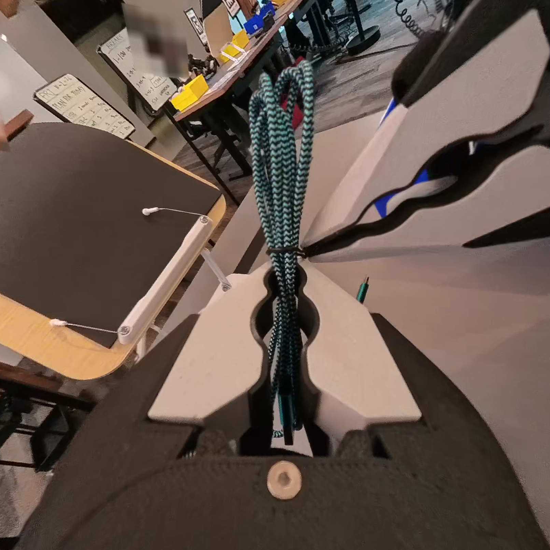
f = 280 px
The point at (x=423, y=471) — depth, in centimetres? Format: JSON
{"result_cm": 5.0}
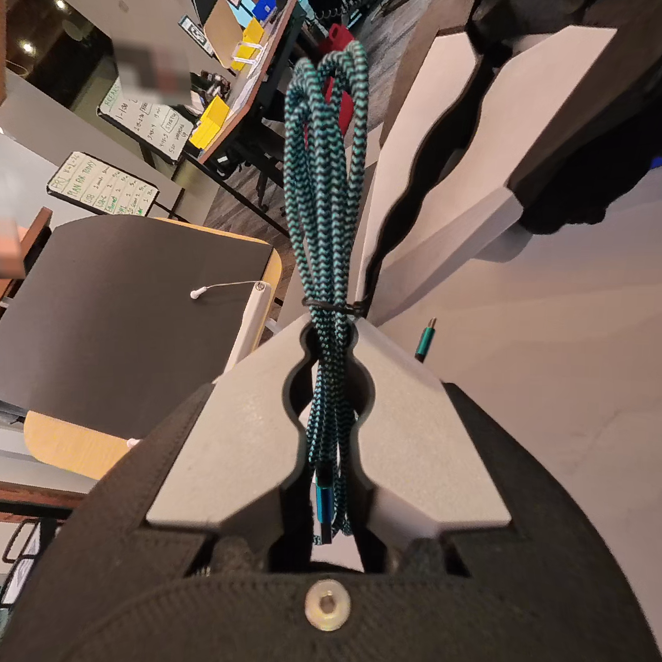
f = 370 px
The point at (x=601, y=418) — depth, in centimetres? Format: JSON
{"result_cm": 29.1}
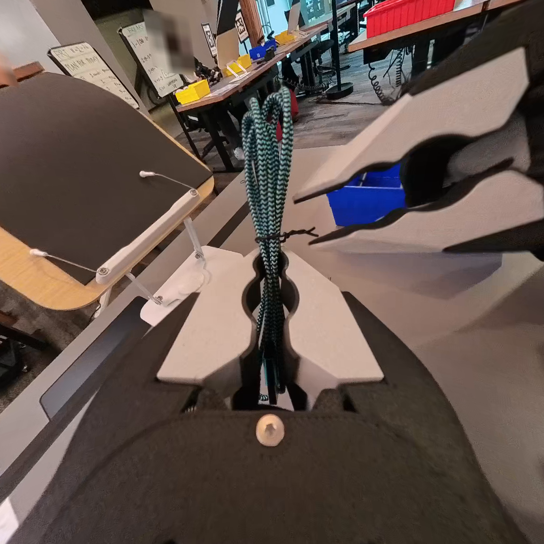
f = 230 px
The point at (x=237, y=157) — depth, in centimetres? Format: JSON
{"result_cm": 281.0}
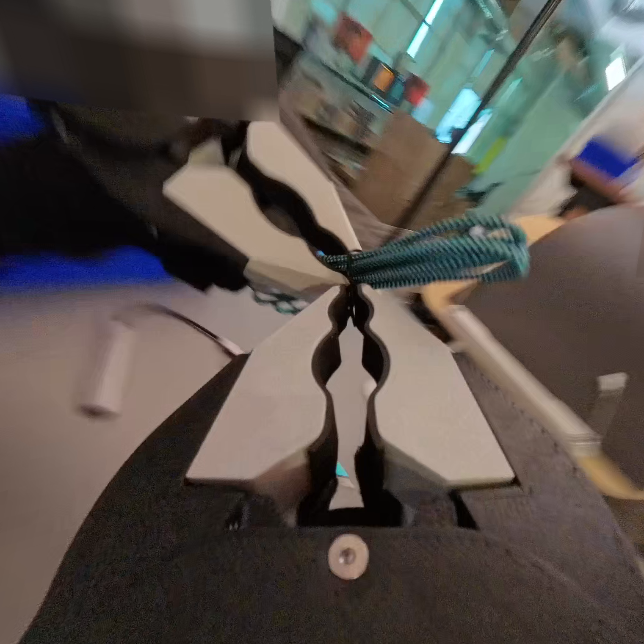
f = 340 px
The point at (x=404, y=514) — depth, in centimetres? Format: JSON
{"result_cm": 32.0}
